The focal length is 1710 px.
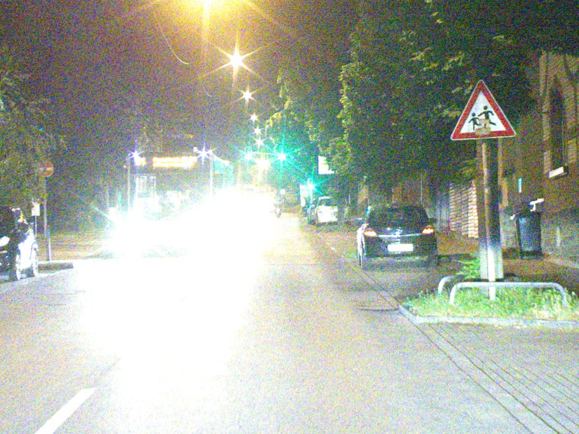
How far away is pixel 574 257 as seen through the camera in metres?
35.4

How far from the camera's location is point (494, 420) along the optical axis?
12.0m

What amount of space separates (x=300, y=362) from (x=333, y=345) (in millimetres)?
1878

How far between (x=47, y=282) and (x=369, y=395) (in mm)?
19855

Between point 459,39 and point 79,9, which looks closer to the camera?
point 459,39

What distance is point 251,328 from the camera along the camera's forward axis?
20477 millimetres

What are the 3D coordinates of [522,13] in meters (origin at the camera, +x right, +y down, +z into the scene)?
(2.67, -2.31, 19.61)

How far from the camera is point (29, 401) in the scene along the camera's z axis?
44.8ft

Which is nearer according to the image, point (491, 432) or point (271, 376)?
point (491, 432)

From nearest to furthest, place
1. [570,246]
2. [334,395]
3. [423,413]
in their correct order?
[423,413], [334,395], [570,246]

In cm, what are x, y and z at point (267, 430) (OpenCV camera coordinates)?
(-15, 144, 1163)

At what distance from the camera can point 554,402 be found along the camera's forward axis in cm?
1305

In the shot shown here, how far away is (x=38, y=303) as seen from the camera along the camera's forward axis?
26560 mm

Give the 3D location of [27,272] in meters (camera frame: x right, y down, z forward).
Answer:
(-5.25, 1.11, 34.38)

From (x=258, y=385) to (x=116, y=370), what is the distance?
1.94 m

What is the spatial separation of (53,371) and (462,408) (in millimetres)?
4849

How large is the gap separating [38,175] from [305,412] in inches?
1499

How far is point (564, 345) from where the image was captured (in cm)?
1766

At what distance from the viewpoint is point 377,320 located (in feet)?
71.1

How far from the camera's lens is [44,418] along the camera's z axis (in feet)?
41.1

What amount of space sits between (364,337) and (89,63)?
173ft

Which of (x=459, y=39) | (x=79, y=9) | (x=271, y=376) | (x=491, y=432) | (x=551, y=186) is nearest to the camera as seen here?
(x=491, y=432)

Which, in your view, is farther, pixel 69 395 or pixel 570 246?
pixel 570 246
